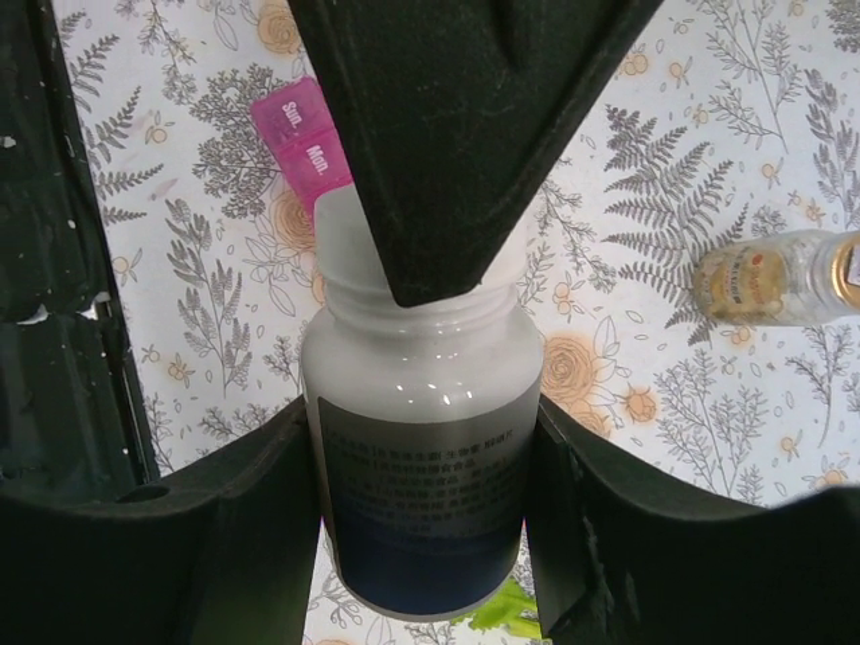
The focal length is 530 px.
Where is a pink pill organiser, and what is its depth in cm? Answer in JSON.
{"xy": [293, 121], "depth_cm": 27.1}
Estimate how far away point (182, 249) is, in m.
0.29
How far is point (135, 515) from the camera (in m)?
0.05
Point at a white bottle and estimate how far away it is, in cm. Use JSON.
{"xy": [422, 395], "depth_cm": 9.2}
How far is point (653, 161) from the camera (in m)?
0.32
